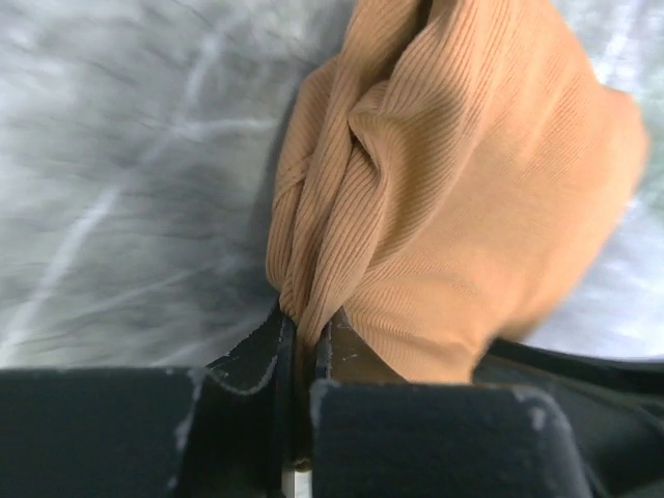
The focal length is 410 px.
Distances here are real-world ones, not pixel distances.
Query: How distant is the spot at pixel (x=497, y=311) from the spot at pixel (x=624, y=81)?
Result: ~148 mm
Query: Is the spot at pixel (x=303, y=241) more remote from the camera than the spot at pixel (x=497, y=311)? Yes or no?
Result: No
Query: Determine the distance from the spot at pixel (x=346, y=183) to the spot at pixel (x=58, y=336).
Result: ~92 mm
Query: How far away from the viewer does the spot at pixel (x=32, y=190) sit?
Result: ~95 mm
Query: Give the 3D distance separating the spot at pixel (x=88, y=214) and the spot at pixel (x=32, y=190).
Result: ~13 mm
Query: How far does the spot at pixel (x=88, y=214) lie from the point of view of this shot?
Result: ~104 mm
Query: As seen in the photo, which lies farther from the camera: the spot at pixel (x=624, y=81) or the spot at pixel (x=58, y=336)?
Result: The spot at pixel (x=624, y=81)
